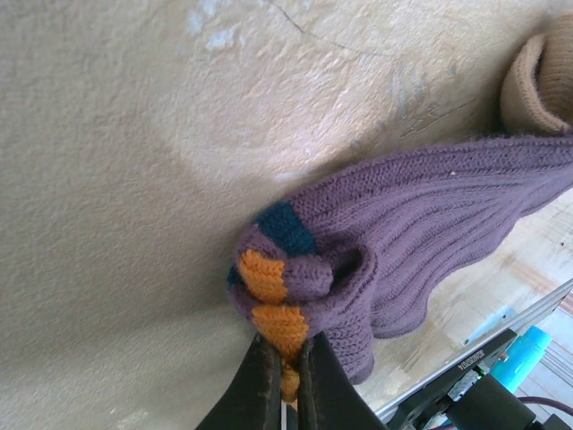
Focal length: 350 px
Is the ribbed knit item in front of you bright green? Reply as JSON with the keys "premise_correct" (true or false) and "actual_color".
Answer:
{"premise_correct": false, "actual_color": "purple"}
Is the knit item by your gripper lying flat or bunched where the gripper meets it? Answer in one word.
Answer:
Bunched
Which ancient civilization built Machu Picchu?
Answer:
Machu Picchu was built by the Inca in the 15th century.
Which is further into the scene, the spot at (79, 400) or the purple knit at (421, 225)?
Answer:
purple knit at (421, 225)
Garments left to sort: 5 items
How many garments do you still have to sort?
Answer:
5 items
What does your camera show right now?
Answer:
A black gripper is at a bunched-up knit item with coloured patches on a worn beige surface, with a tan fabric item and some equipment off to the right.
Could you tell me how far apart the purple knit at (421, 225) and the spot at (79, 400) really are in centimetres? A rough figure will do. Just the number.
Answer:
10
